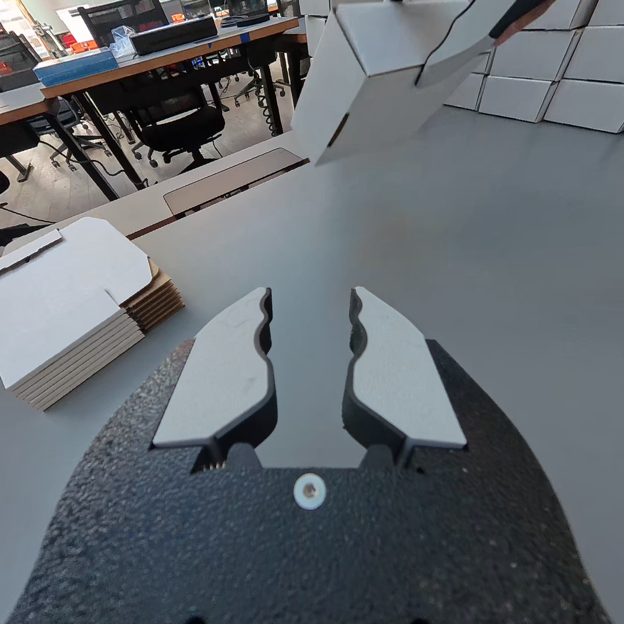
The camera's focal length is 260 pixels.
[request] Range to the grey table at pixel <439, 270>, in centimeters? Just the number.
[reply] 27.4
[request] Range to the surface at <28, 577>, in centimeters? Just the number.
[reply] 16.7
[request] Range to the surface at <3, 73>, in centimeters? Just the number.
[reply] 241.5
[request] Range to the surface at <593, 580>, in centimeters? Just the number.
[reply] 13.1
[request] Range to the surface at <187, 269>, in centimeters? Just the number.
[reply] 33.8
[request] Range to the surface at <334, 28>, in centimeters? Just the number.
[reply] 18.8
